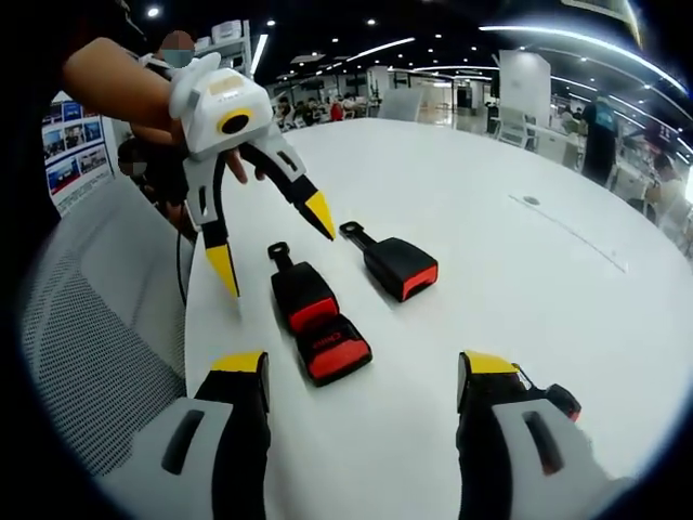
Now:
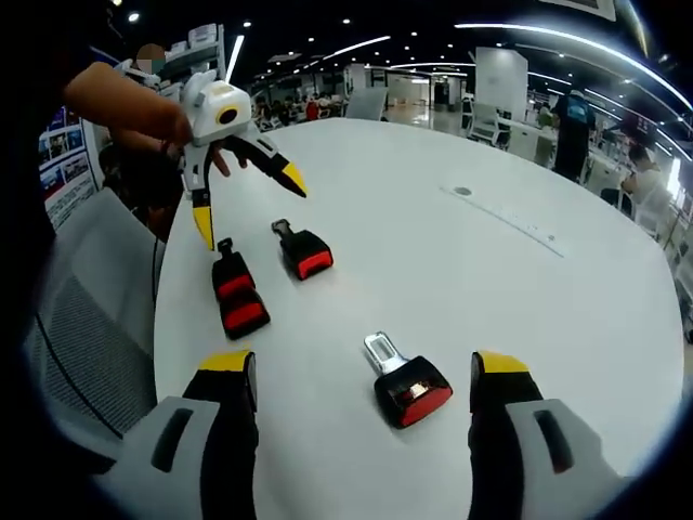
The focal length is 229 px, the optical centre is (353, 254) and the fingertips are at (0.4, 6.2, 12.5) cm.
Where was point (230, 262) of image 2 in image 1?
[295, 273]
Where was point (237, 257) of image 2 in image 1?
[304, 267]
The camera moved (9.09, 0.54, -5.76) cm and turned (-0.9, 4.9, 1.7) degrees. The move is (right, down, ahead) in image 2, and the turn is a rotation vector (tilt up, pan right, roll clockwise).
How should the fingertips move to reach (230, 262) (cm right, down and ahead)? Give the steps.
Same point in image 1: (295, 273)
Lens distortion: too large to triangulate
Depth by eye ≈ 27.8 cm
Right of the camera ≈ -16.6 cm
Down from the camera ≈ 1.1 cm
Offset = (right, down, depth) - fingertips = (-16.6, 1.1, 27.8) - (0.4, 6.2, 12.5) = (-17.0, -5.1, 15.3) cm
Between the fingers? no
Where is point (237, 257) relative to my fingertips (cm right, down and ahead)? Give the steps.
Same point in image 1: (304, 267)
Lens distortion: too large to triangulate
Depth by eye ≈ 28.6 cm
Right of the camera ≈ -15.8 cm
Down from the camera ≈ 0.3 cm
Offset = (right, down, depth) - fingertips = (-15.8, 0.3, 28.6) - (0.4, 6.2, 12.5) = (-16.2, -5.9, 16.1) cm
Between the fingers? no
